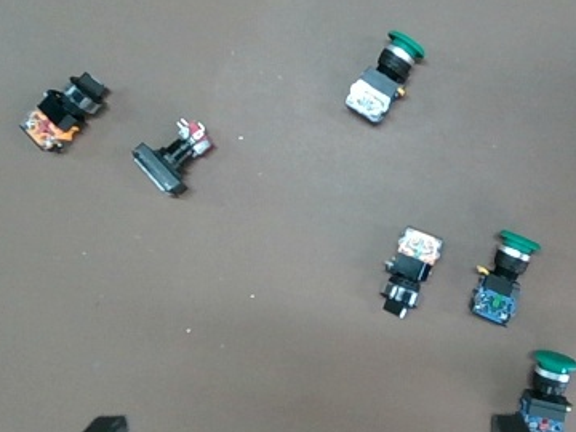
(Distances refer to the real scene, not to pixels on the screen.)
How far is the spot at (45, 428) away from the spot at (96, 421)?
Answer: 51.0 centimeters
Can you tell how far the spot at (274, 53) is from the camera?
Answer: 57.2 centimeters
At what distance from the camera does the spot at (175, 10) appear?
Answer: 58.7 centimeters
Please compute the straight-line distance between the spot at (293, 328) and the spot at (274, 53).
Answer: 25.3 centimeters
